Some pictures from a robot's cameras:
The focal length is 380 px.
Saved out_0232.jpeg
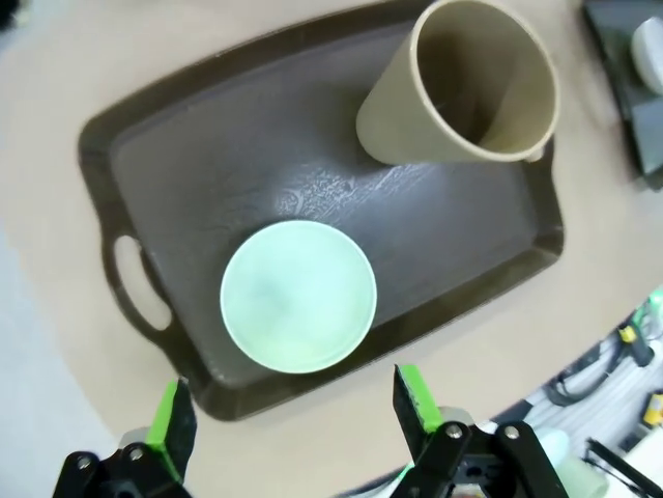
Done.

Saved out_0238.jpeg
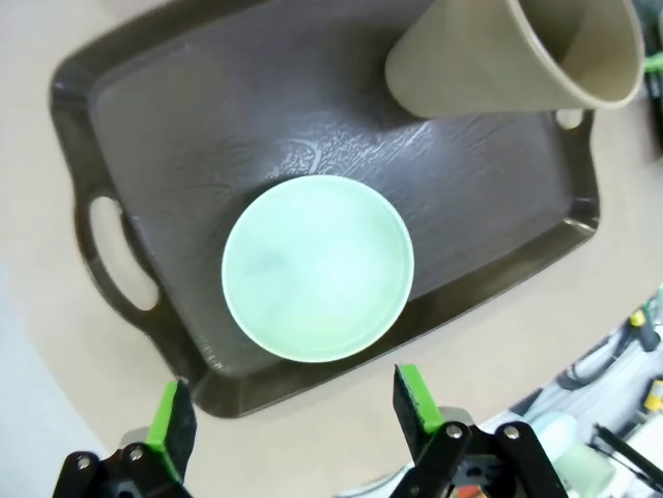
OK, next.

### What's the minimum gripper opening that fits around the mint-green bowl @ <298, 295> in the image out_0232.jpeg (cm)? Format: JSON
{"result_cm": 11.5}

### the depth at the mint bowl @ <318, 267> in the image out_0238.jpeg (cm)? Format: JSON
{"result_cm": 26.3}

